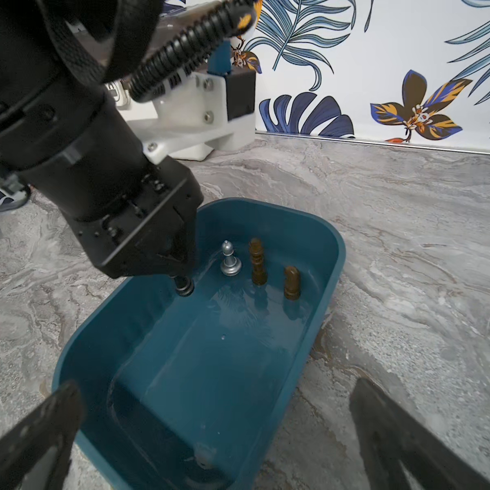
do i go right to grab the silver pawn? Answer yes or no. Yes.
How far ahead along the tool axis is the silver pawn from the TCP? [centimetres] Measured along the approach axis, the fingertips are short of the silver pawn by 20.8 centimeters.
